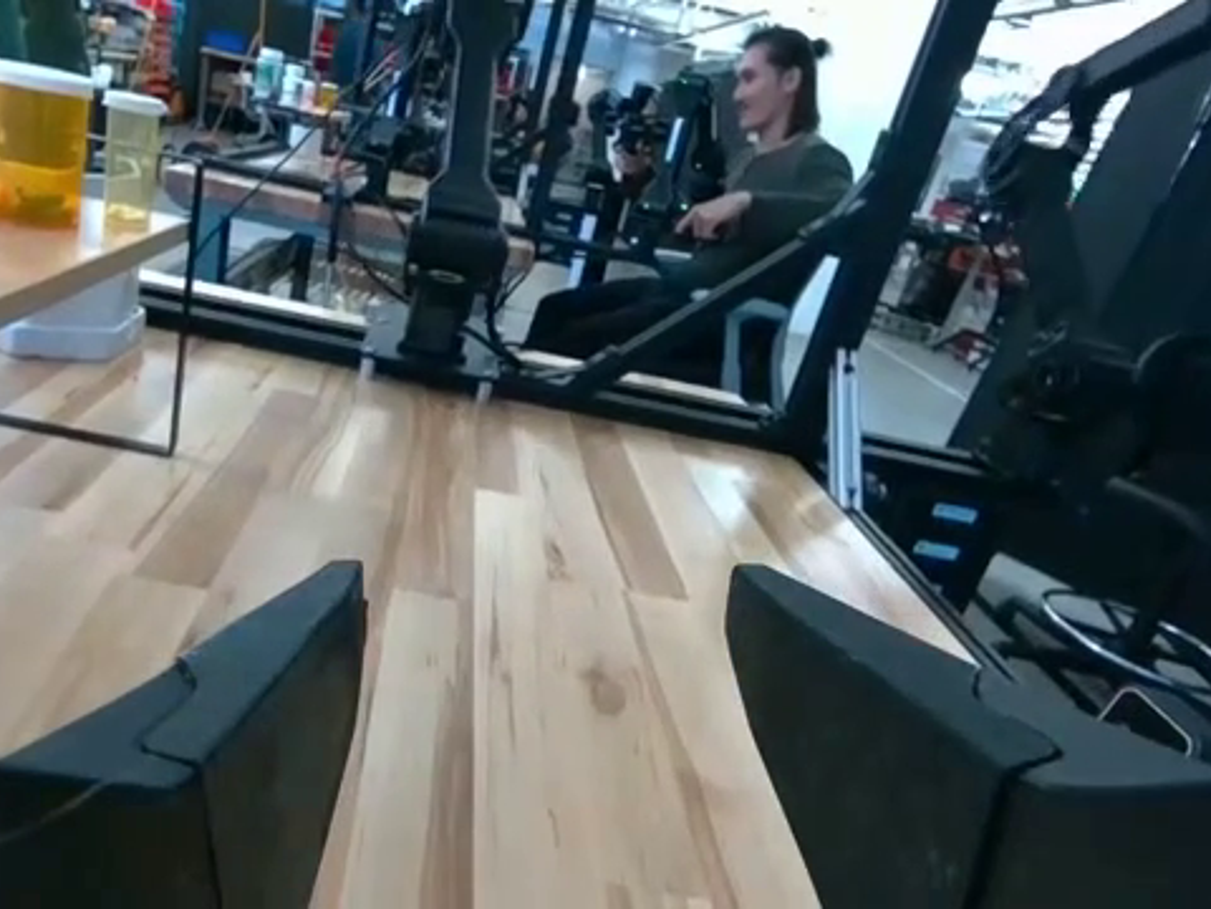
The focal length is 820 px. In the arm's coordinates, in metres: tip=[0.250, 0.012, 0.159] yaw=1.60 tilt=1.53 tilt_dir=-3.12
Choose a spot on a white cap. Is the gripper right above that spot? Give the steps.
White cap: at (16, 74)
Where the gripper would land: below the image
Gap right in the image ≈ -0.222 m
Gap up in the image ≈ 0.279 m
Image right, in the arm's axes = (cos(yaw), sin(yaw)) = (cos(1.60), sin(1.60)) = (-0.029, 1.000)
Image up, in the arm's axes = (-sin(yaw), cos(yaw)) = (-1.000, -0.029)
Move = gap right × image right + gap up × image up = -0.222 × (-0.029, 1.000) + 0.279 × (-1.000, -0.029) = (-0.273, -0.230) m
New position = tip + move = (0.250, 0.012) + (-0.273, -0.230) = (-0.023, -0.218) m
Distance to move = √((-0.273)² + (-0.230)²) = 0.357 m
Lined up (within 0.02 m)? 0.357 ≥ 0.02, so no
